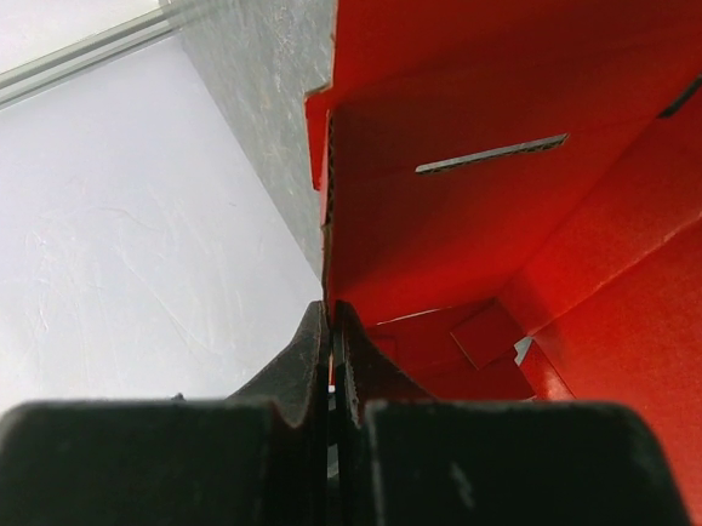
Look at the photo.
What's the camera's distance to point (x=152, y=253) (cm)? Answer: The camera is 67.9 cm from point (x=152, y=253).
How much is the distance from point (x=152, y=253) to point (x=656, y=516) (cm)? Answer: It comes to 71.9 cm.
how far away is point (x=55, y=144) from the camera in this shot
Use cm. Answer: Roughly 66.0 cm.
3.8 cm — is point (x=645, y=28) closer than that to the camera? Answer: no
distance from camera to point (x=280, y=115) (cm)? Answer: Depth: 38.1 cm.
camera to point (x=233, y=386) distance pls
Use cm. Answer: 69.0 cm from the camera.
